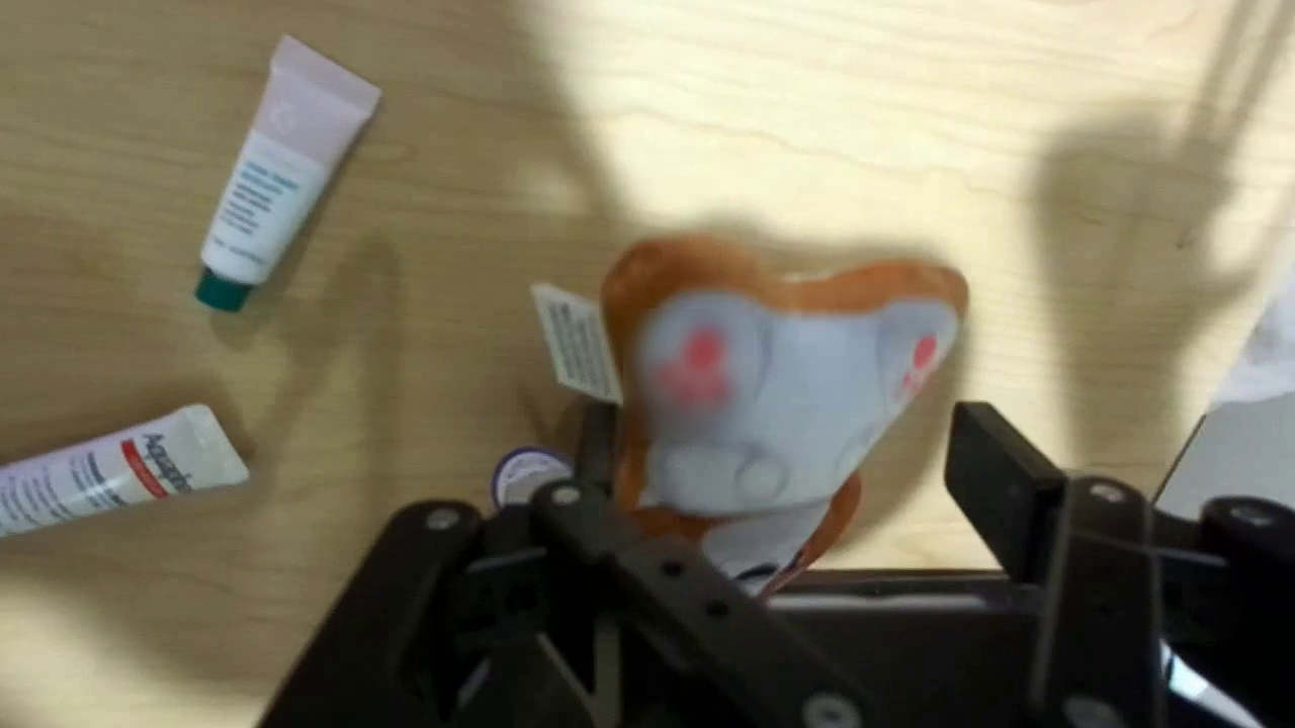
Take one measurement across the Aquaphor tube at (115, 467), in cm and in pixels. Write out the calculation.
Actual size ≈ 2.1 cm
Edge pixels: (108, 435), (125, 506)
Apparent size = √((125 - 108)² + (506 - 435)²) = 73 px
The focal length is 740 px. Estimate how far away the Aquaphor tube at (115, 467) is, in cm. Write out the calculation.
Distance = focal length · actual size / apparent size = 740 · 2.1 / 73 = 21.3 cm
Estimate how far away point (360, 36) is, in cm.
18.4
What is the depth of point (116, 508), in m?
0.213
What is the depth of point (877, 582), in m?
0.301
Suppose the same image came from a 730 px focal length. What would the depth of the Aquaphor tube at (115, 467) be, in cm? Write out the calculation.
Distance = focal length · actual size / apparent size = 730 · 2.1 / 73 = 21.0 cm
